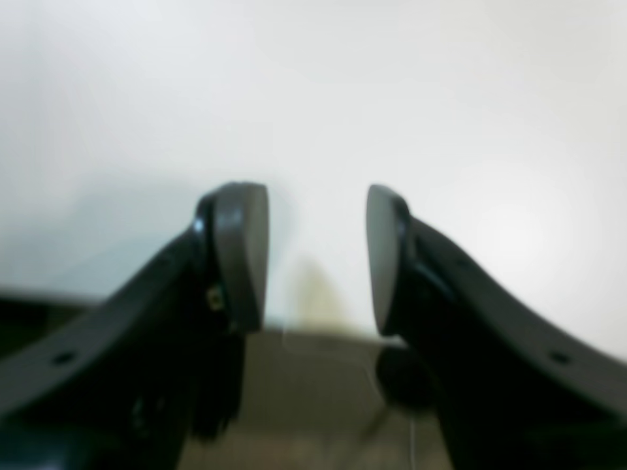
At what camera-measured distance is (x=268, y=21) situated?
0.14m

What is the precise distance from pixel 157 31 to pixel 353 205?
0.10 meters

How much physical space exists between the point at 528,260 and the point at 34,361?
17.6 centimetres

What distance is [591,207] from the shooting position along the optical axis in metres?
0.16

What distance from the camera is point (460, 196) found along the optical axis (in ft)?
0.51

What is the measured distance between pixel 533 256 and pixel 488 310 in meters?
0.12

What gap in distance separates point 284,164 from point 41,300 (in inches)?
4.47

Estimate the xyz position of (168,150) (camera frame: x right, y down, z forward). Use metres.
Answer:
(-0.057, -0.034, 0.142)

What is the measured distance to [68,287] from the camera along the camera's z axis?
0.481ft

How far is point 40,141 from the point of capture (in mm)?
138

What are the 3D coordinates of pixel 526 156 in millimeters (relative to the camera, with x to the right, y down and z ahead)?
(93, -34, 154)

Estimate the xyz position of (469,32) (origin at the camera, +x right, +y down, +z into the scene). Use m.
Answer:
(0.063, -0.083, 0.145)

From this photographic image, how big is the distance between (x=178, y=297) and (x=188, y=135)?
8.5 centimetres

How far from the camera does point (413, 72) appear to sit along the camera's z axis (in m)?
0.14

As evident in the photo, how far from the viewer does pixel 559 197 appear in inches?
6.22

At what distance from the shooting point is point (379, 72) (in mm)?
144

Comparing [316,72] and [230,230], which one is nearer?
[230,230]

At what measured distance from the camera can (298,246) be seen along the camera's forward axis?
151 millimetres

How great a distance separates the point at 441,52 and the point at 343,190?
6.9cm

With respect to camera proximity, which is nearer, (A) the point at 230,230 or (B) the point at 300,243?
(A) the point at 230,230
